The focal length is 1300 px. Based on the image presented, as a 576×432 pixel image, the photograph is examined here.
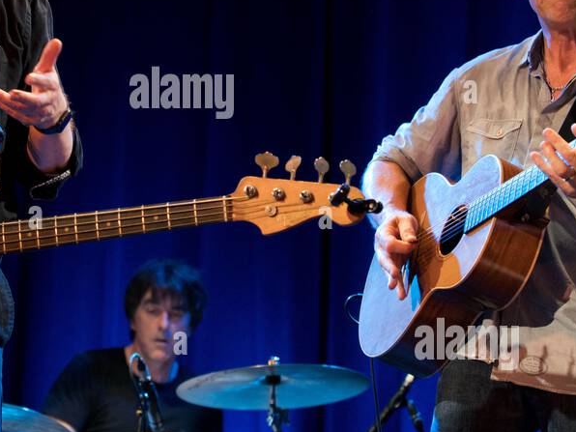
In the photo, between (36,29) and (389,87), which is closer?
(36,29)

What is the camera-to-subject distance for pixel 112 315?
247 inches

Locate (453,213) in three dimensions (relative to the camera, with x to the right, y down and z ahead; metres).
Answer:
(0.45, -0.01, 3.58)

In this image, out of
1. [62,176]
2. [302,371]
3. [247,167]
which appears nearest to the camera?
[62,176]

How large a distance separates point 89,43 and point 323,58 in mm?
1130

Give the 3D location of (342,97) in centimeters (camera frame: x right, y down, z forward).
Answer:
(26, -56, 612)

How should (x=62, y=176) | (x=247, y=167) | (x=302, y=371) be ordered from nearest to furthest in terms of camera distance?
(x=62, y=176) < (x=302, y=371) < (x=247, y=167)

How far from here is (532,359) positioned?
3264 mm

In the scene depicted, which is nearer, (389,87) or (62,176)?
(62,176)

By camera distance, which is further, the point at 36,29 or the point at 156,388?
the point at 156,388

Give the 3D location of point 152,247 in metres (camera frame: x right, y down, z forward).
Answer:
(-0.66, 0.16, 6.28)

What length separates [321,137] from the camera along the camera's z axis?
19.9 ft

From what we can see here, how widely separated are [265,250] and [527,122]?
275 centimetres

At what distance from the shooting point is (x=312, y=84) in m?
6.11

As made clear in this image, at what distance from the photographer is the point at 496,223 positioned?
3.31 meters

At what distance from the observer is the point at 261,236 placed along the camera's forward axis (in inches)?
249

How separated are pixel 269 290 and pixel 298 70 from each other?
1048 millimetres

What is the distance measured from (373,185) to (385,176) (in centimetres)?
4

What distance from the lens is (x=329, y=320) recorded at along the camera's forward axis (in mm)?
6075

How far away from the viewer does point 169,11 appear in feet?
20.4

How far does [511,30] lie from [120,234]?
10.6 ft

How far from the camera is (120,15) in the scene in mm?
6225

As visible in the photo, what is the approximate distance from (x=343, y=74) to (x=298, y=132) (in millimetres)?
349
